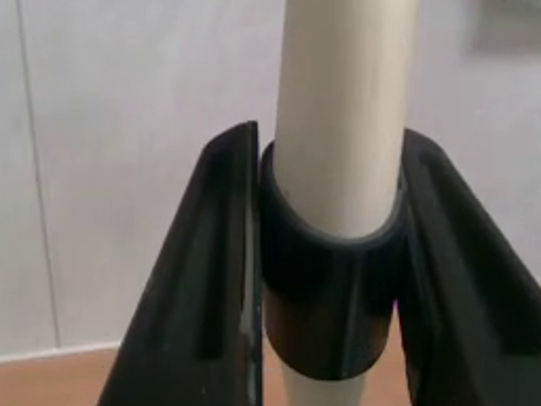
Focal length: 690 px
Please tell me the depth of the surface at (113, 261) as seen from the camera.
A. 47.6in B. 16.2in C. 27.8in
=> C. 27.8in
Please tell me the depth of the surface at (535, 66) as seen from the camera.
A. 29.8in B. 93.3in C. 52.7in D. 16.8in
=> A. 29.8in
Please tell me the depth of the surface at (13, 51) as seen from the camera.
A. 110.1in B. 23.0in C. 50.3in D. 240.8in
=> B. 23.0in
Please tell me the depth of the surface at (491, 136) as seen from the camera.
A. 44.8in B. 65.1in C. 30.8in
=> C. 30.8in
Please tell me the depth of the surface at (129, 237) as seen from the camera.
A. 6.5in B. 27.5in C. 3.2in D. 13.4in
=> B. 27.5in
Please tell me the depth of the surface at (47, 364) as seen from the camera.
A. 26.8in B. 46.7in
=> A. 26.8in
